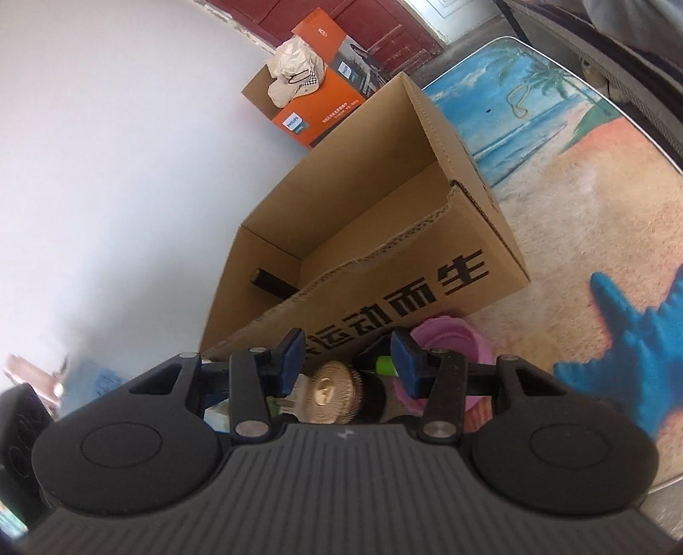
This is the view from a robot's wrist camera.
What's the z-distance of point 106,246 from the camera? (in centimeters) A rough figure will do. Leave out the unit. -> 82
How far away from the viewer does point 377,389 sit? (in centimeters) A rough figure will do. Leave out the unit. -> 25
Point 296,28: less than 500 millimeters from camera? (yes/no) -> No
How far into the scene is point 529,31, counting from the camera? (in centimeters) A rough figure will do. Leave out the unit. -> 106
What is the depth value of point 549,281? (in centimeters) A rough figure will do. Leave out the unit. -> 19
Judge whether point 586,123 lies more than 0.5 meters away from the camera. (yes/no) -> No
